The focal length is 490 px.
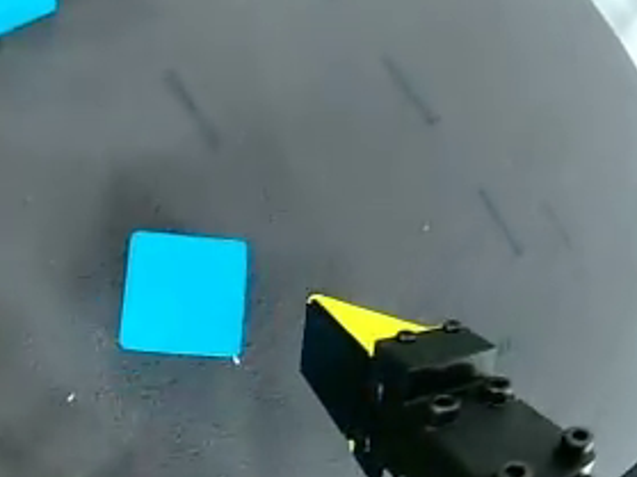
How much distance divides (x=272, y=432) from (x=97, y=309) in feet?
0.224

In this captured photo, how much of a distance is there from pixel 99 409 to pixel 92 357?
0.017 metres

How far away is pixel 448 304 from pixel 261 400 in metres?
0.077

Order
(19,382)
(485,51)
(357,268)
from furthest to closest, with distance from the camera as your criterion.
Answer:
(485,51)
(357,268)
(19,382)

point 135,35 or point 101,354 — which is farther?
point 135,35

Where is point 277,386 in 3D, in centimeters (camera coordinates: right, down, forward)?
(-1.0, 4.8, 15.1)

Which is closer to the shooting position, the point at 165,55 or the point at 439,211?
the point at 165,55

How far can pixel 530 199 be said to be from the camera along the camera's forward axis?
0.683ft

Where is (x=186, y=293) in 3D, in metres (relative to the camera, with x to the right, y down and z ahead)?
(-0.032, 0.014, 0.116)

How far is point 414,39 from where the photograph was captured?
7.93 inches

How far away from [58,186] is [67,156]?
11mm

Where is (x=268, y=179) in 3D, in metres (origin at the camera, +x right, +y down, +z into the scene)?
(-0.017, -0.020, 0.162)

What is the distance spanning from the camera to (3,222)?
126 millimetres

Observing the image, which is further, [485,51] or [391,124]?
[485,51]

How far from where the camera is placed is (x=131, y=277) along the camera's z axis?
0.364ft

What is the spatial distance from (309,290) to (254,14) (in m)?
0.107

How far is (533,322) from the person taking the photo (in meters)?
0.197

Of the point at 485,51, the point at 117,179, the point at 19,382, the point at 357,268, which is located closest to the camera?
the point at 19,382

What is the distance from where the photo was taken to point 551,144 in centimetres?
22.3

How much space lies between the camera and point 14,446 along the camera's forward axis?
0.381 feet

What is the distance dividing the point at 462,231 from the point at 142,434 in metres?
0.135

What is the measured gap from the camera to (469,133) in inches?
7.92

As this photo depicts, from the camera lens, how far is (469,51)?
0.213m
